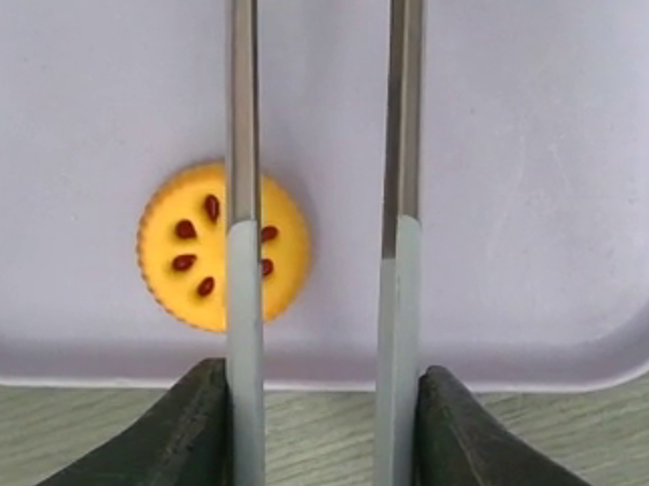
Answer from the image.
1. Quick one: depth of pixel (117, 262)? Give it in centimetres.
~24.0 cm
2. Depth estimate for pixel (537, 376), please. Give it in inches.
~9.2 in
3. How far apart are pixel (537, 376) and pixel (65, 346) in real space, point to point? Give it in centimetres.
~13.1 cm
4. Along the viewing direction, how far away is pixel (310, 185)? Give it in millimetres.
~234 mm
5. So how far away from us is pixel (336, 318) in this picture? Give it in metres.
~0.239 m
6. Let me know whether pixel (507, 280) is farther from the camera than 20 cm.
yes
